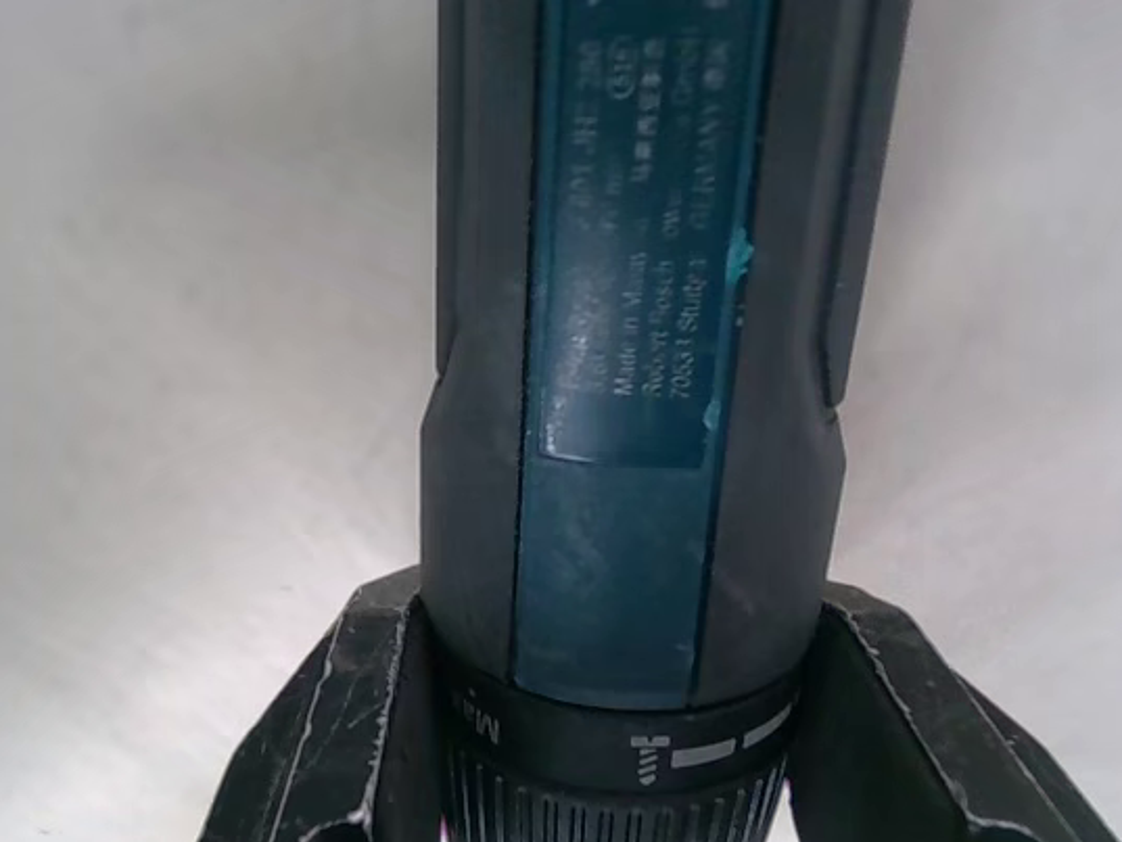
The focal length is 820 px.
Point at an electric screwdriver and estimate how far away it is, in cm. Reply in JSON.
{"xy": [661, 166], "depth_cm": 5.6}
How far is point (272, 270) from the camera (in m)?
0.087
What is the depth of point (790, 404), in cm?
6.3
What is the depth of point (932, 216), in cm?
8.0
